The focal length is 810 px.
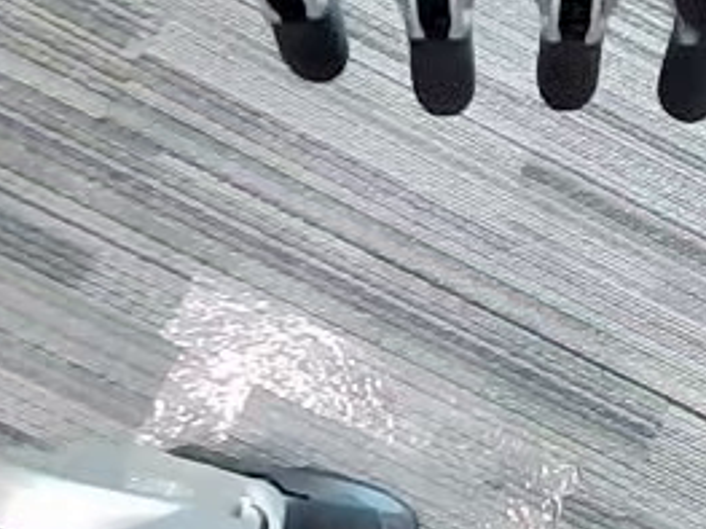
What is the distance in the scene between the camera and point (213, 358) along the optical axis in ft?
1.961

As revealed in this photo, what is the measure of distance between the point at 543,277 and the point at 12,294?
1.199 feet

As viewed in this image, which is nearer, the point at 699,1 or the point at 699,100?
the point at 699,1

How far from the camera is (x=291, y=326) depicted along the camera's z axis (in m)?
0.597

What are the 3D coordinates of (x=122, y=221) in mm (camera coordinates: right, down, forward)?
(-156, -32, 616)

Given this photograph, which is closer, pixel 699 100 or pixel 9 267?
pixel 699 100

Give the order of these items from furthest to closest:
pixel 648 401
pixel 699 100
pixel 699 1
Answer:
1. pixel 648 401
2. pixel 699 100
3. pixel 699 1

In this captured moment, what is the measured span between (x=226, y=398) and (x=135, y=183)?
165 millimetres

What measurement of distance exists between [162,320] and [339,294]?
12.1 cm

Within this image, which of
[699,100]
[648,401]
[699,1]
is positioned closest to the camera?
[699,1]

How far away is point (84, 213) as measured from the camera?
61.8 cm

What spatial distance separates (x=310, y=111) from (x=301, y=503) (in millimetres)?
280

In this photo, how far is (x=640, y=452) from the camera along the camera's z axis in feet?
1.848

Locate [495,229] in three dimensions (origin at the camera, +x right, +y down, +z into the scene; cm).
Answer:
(10.6, -2.7, 59.6)

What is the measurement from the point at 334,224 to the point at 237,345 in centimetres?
10.7

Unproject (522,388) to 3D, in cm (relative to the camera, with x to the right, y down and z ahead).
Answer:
(12.2, 8.8, 57.7)

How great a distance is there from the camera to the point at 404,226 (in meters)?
0.601

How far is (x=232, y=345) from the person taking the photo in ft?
1.962

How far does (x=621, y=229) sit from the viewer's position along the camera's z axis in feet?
1.924

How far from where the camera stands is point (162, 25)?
2.084 feet

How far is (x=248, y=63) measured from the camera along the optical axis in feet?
2.057

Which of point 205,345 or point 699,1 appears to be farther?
point 205,345

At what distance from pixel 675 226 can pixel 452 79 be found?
0.438m
